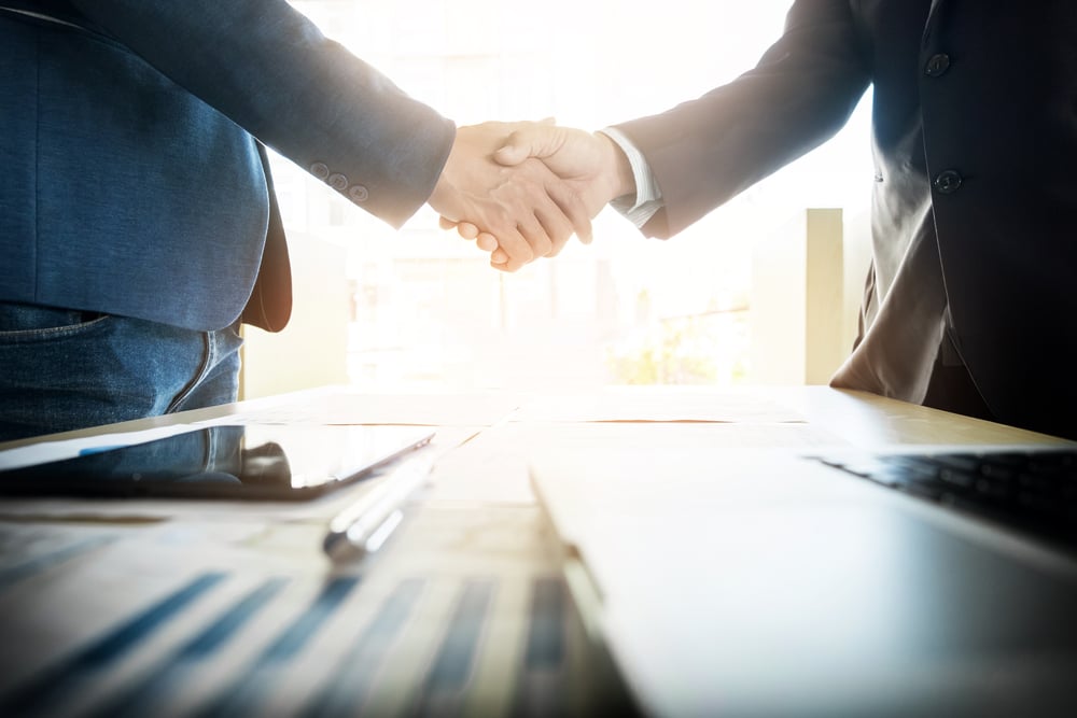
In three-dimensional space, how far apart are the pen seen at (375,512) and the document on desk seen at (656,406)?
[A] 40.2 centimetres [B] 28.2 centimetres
[A]

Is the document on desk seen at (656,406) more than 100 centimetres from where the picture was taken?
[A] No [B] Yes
[A]

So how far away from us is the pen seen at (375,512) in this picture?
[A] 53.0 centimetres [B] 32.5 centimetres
[B]

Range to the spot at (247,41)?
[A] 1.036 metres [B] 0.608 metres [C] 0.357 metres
[B]

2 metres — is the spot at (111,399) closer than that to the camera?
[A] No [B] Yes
[B]

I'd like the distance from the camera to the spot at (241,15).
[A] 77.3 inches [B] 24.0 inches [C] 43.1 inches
[B]

